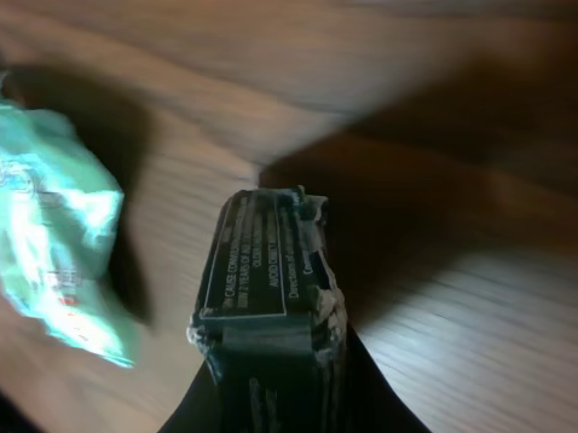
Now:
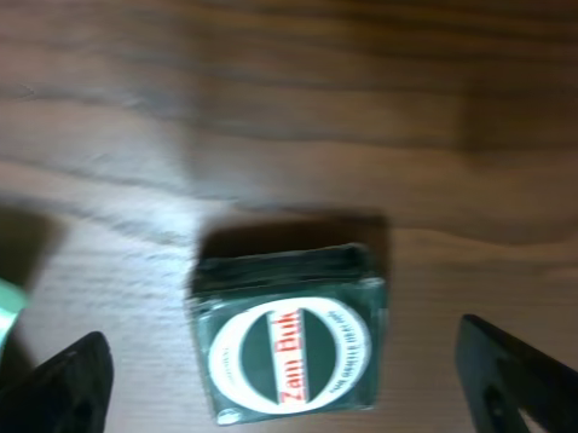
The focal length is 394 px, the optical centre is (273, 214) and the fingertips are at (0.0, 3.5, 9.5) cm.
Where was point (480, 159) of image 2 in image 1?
out of view
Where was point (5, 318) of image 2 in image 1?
[105, 206]
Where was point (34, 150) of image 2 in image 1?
[145, 30]
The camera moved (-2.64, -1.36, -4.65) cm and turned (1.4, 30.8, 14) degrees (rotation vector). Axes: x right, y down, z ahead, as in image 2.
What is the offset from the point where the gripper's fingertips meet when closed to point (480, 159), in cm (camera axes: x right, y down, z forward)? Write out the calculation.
In image 1: out of view, so can't triangulate
Depth: about 13.5 cm
Right of the camera = (x - centre x) * depth / focal length = (480 - 273) * 13.5 / 394 = 7.1 cm
Down from the camera = (y - centre y) * depth / focal length = (159 - 214) * 13.5 / 394 = -1.9 cm
From the fingertips = (right, down, depth) - fingertips = (7.1, -1.9, 13.5) - (0.0, 3.5, 9.5) = (7.1, -5.4, 4.0) cm
Between the fingers? no
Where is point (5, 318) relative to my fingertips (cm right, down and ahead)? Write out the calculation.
In image 1: (105, 206)
Lens distortion: small
Without the rotation = (105, 206) rotated by (-1.4, -30.8, -14) degrees = (-257, 314)
Disparity in x = -257 - 5 = -262 px
Pixels from centre = -257 - 273 = -530 px
Depth = (focal length * move right - pixels from centre * move ahead) / disparity = (394 * (-2.64) - (-530) * (-4.65)) / (-262) = (-1040.16 - 2464.5) / (-262) = -3504.66 / (-262) = 13.4 cm
Right of the camera = (x - centre x) * depth / focal length = (5 - 273) * 13.4 / 394 = -9.1 cm
Down from the camera = (y - centre y) * depth / focal length = (318 - 214) * 13.4 / 394 = 3.5 cm
From the fingertips = (right, down, depth) - fingertips = (-9.1, 3.5, 13.4) - (0.0, 3.5, 9.5) = (-9.1, 0.0, 3.9) cm
Between the fingers? no
